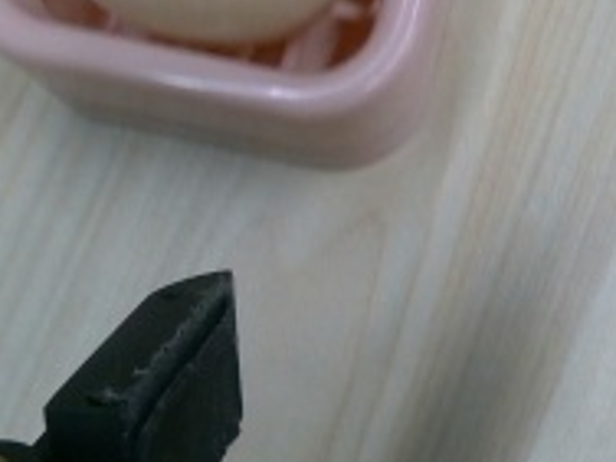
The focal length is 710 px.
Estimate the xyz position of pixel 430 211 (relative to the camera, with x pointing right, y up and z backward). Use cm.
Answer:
(2.6, 0.4, -14.7)

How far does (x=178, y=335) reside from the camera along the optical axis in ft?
0.262

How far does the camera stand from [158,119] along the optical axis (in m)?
0.148

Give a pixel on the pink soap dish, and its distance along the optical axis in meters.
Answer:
(204,63), 0.126 meters

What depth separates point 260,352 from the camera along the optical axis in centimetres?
14.9

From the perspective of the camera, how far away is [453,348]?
14.3 cm

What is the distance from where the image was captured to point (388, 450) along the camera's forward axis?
0.467 feet

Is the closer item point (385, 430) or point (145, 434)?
point (145, 434)

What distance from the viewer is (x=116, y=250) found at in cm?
15.6

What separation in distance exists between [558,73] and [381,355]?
0.070 m

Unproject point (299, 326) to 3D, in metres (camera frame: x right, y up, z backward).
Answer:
(-0.001, -0.020, -0.148)

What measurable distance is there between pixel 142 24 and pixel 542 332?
95 mm

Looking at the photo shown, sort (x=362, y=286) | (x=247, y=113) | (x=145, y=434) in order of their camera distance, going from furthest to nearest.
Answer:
(x=362, y=286) → (x=247, y=113) → (x=145, y=434)

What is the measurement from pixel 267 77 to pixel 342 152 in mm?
24

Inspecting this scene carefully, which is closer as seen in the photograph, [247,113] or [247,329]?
[247,113]

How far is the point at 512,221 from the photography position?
5.68 inches

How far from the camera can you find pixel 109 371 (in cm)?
7.3

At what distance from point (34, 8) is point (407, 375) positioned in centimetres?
9.8
